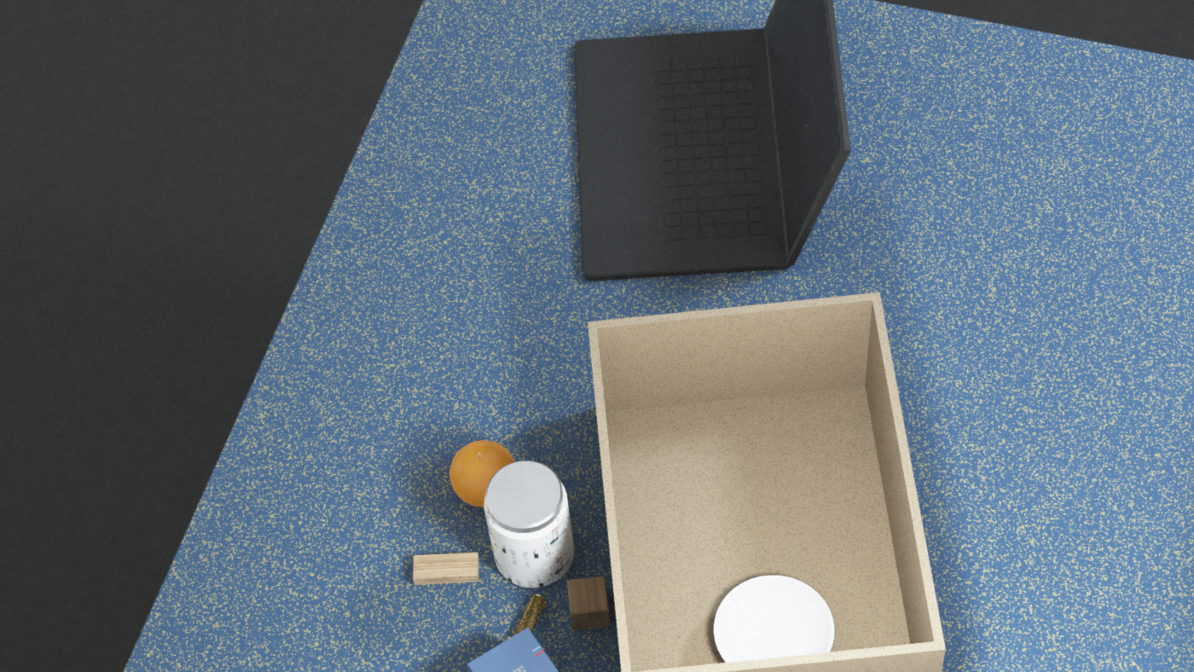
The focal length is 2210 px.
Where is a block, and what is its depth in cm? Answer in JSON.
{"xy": [446, 568], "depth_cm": 229.0}
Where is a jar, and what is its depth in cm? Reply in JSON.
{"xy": [529, 524], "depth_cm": 218.0}
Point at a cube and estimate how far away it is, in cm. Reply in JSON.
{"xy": [588, 603], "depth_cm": 223.3}
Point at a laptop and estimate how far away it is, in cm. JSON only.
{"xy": [709, 145], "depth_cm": 257.2}
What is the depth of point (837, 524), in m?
2.31
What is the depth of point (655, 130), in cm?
258.8
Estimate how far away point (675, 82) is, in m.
2.62
